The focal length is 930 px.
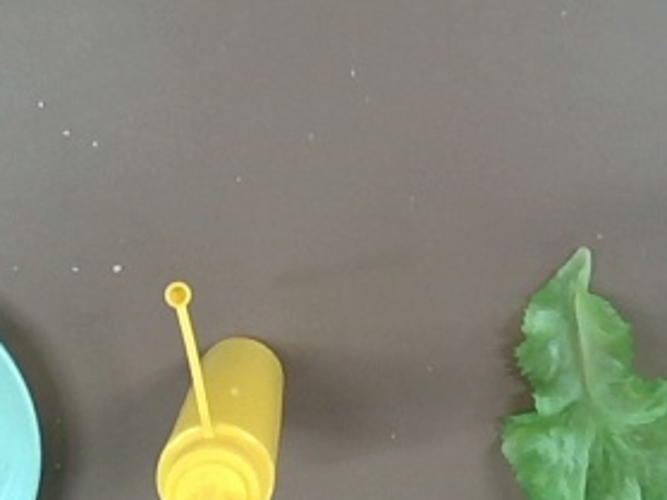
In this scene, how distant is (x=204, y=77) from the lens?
482 millimetres

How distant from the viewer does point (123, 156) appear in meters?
0.488

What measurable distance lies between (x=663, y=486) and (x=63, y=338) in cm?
34.0

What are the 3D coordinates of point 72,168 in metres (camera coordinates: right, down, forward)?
(-0.139, -0.043, 0.489)

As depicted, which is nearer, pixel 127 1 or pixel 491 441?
pixel 127 1

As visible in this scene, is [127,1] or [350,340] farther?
[350,340]

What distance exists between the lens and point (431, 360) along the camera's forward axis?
50.9 centimetres

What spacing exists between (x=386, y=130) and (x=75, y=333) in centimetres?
20.1

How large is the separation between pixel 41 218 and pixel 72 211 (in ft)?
0.057

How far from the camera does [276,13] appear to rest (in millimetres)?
477

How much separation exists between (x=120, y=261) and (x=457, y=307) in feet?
0.603

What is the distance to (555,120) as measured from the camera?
488 mm

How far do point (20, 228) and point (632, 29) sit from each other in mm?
340

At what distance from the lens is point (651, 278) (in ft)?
1.651

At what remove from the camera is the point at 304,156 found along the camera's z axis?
1.606 feet

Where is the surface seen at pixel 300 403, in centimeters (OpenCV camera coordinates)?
(-1.9, 8.4, 51.2)

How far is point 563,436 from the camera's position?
500 millimetres

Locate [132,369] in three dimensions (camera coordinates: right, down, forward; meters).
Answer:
(-0.110, 0.065, 0.508)

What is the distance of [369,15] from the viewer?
478 mm

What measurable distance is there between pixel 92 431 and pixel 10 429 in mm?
43
